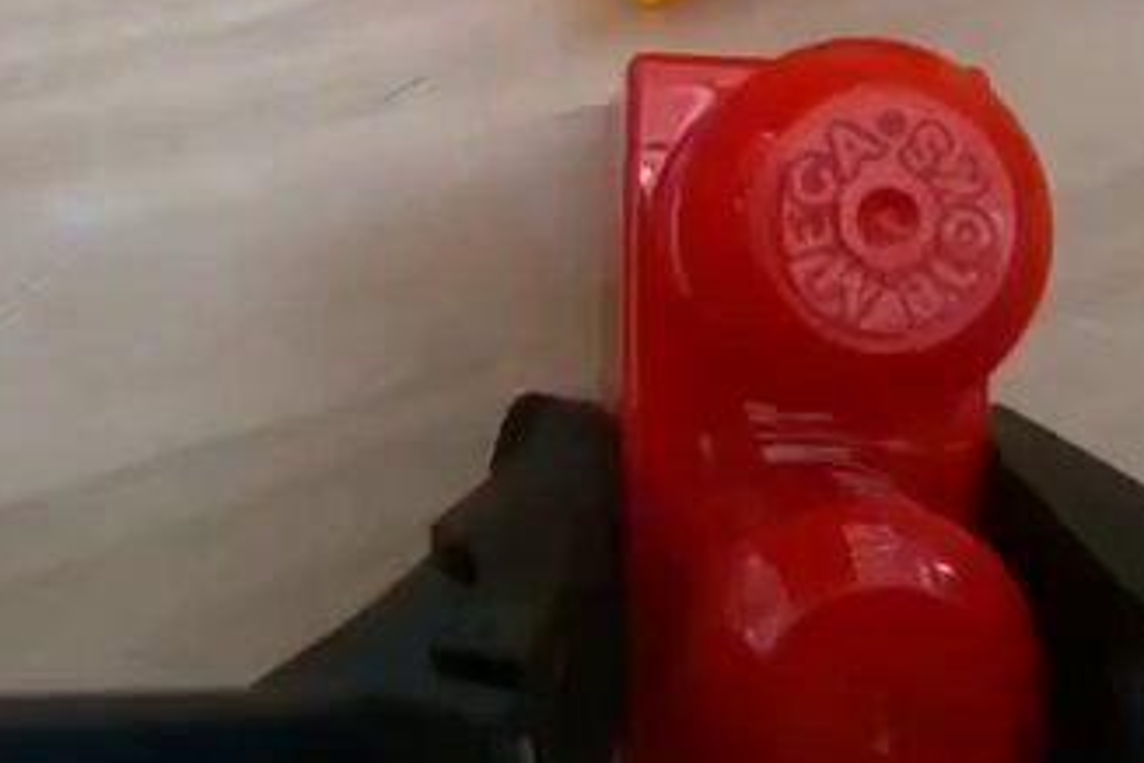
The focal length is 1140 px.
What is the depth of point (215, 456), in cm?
9.8
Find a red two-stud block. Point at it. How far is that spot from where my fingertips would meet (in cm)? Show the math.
Where the fingertips would meet: pixel (779, 468), depth ≈ 11.0 cm
Red two-stud block: pixel (830, 194), depth ≈ 7.7 cm
Ahead = object depth − fingertip depth = 7.7 − 11.0 = -3.3 cm
Right of the fingertips ≈ 0.1 cm
Down from the fingertips ≈ -2.4 cm
Distance = √(ahead² + right² + down²) = √((-3.3)² + 0.1² + (-2.4)²) = 4.1 cm
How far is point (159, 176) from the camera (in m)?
0.10
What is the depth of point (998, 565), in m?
0.08
